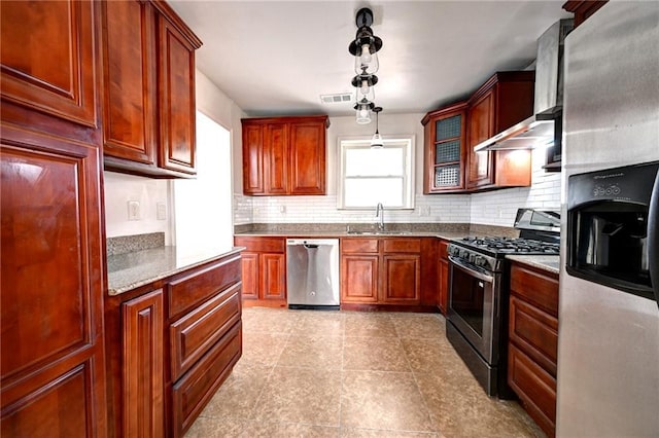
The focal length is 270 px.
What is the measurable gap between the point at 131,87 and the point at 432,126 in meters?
3.09

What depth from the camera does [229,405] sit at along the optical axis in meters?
1.69

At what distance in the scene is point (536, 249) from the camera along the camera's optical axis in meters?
1.86

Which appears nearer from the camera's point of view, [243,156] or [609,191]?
[609,191]

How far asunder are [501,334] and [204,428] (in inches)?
74.5

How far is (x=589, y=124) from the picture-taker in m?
0.98

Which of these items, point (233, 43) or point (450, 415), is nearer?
point (450, 415)

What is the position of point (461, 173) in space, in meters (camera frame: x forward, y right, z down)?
(3.10, 1.51, -0.52)

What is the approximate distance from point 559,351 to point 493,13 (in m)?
2.02

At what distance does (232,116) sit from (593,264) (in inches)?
136

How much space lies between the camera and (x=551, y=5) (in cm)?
171

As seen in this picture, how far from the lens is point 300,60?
2.34 metres

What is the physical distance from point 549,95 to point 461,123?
4.23 ft

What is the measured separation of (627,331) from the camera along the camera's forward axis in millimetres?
831

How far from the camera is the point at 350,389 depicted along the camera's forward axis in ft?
6.02

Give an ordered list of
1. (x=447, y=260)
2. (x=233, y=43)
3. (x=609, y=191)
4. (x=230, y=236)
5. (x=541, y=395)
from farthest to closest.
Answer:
(x=230, y=236) > (x=447, y=260) > (x=233, y=43) > (x=541, y=395) > (x=609, y=191)

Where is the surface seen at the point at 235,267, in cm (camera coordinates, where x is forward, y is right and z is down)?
(197, -69, 36)

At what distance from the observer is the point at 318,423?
60.6 inches

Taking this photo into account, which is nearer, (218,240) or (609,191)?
(609,191)

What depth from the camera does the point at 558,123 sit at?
65.4 inches

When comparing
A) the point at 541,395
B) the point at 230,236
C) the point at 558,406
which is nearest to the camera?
the point at 558,406

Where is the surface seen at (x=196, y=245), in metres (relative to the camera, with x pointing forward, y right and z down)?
(2.21, -1.09, 0.21)

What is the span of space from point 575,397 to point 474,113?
8.76ft
